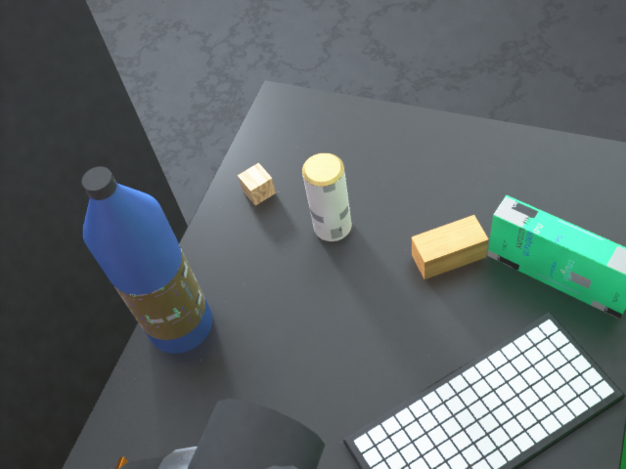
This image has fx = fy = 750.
The estimated distance from the can at 328,196 to the block at 449,246 is 16.8 cm.
Straight-line distance, the bottle at 145,263 to pixel 505,183: 53.0 cm.
The camera depth at the cube at 256,184 is 106.3 cm.
Seen from the camera, the block at 449,246 lies at a depth of 95.8 cm.
The distance between the camera and the can at 328,196 comes out to 94.6 cm.
The distance between the lens and pixel 505,183 is 105.7 cm.
